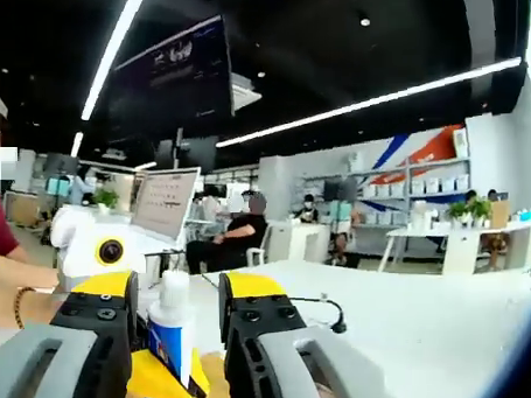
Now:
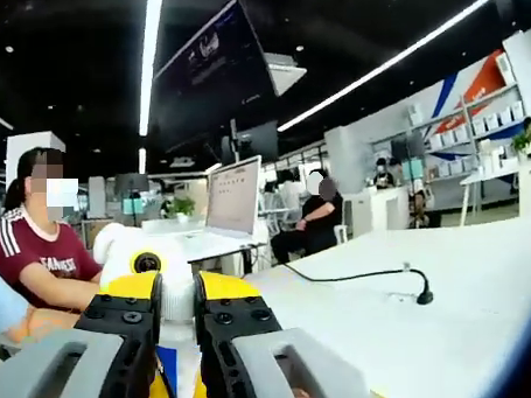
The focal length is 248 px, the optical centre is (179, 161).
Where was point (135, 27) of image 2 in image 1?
[111, 14]
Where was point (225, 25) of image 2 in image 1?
[203, 37]
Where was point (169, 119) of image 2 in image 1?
[118, 112]
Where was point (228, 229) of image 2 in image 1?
[151, 230]
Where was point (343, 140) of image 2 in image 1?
[277, 169]
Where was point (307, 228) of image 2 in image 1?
[223, 243]
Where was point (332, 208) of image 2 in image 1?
[252, 230]
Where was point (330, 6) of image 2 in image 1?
[303, 44]
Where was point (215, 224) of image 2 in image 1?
[139, 223]
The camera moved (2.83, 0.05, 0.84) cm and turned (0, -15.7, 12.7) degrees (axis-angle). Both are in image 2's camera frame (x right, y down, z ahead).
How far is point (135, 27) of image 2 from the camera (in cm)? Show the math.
Same point in image 1: (111, 14)
Lens distortion: too large to triangulate
Depth by eye ~ 248.8 cm
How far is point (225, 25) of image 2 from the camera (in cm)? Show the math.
Same point in image 1: (203, 37)
Lens distortion: too large to triangulate
Depth by eye ~ 68.6 cm
